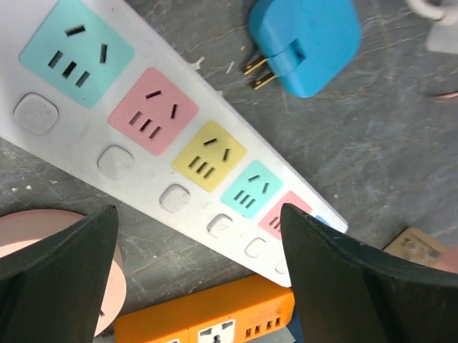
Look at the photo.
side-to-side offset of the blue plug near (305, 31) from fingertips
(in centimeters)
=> Right by 6.1 centimeters.
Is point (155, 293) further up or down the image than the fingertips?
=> Down.
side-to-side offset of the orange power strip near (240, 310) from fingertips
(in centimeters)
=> Right by 3.4 centimeters.
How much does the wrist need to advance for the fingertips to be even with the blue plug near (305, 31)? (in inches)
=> 3.6 inches.
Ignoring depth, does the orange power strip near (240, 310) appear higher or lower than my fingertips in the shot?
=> Lower.
